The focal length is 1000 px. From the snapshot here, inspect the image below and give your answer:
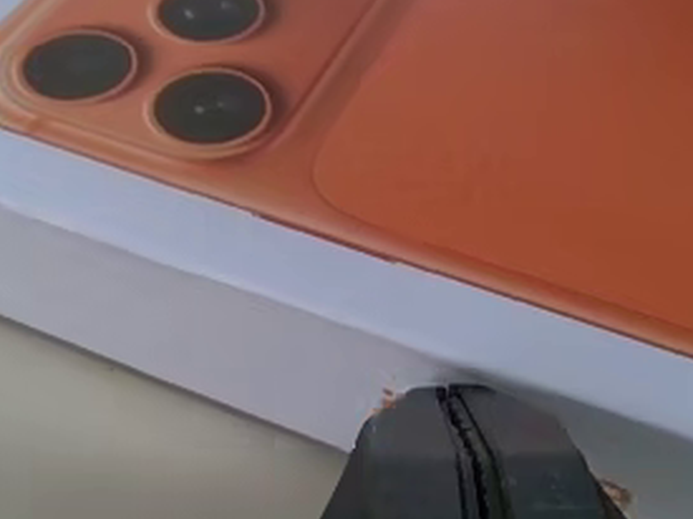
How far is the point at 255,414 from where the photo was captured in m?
0.124

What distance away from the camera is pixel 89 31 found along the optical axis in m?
0.130

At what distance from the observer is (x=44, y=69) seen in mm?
125

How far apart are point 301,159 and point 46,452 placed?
0.046 m

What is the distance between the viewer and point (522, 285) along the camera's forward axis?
0.102 m

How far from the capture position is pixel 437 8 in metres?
0.136

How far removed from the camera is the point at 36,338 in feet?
0.438

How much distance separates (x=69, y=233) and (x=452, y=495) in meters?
0.057

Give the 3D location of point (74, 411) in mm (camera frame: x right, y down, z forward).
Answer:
(-34, 19, 124)

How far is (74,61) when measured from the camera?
12.6 cm

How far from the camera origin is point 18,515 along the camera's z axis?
112 millimetres

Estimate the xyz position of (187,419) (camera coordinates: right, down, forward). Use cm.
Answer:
(-2.0, 2.0, 12.5)

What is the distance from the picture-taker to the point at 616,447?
9.5 centimetres

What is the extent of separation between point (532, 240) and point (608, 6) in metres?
0.050

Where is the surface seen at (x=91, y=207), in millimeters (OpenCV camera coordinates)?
(-28, -5, 110)

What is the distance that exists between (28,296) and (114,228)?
0.071 ft

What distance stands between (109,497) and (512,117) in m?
0.065

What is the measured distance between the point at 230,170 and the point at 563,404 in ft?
0.149
